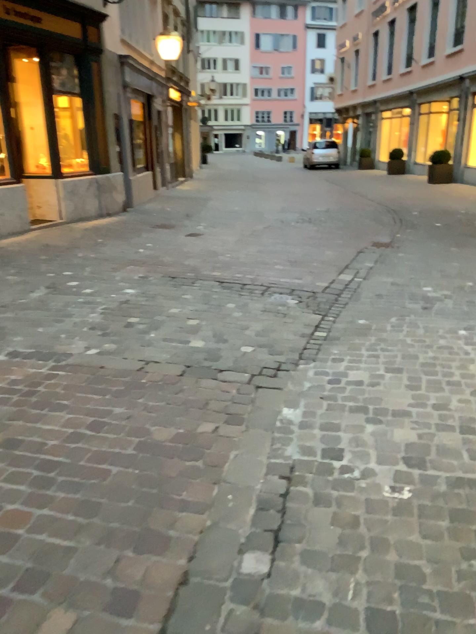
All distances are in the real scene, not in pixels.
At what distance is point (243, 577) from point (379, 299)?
3252 millimetres

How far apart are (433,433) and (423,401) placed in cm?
33

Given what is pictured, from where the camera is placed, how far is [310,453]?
2307 millimetres

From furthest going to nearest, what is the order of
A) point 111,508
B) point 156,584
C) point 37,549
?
1. point 111,508
2. point 37,549
3. point 156,584

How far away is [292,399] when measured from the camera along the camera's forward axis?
281cm

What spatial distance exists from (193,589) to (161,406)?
3.94ft

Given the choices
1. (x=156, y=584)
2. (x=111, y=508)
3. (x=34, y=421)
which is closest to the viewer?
(x=156, y=584)

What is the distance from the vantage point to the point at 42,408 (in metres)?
2.66

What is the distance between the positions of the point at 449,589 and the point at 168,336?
2.48m

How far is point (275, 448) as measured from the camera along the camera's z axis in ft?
7.73

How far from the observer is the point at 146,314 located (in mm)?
4168

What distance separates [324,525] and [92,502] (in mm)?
867

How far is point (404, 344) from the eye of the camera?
349 cm

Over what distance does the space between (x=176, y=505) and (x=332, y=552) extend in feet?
1.97

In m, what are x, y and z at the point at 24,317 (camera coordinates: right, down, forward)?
(-1.70, 0.06, 4.18)

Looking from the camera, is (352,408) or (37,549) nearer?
(37,549)

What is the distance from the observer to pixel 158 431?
2479mm

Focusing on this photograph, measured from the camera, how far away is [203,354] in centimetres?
339

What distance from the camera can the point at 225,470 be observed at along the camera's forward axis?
7.19 feet

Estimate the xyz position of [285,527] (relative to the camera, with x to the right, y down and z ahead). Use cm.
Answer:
(17, 77, 185)

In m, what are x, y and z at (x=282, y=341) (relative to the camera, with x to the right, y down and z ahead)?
(0.32, 0.22, 3.62)

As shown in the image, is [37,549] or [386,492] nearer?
[37,549]

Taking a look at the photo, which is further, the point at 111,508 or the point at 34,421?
the point at 34,421
